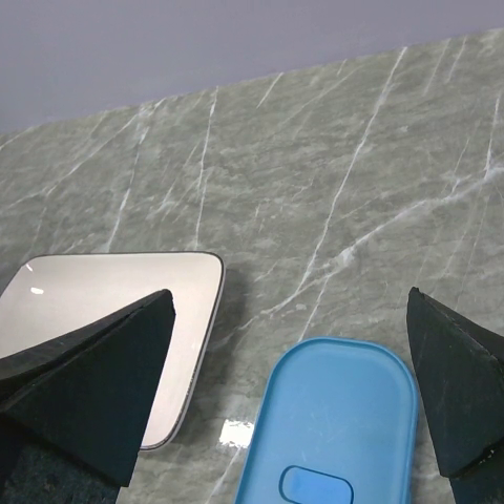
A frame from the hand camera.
**Does the blue lid sit on the left-hand side of the gripper in this picture? Write 1 for yes and 0 for no.**
0

**What's the depth to the blue lid in inches? Number only.**
10.2

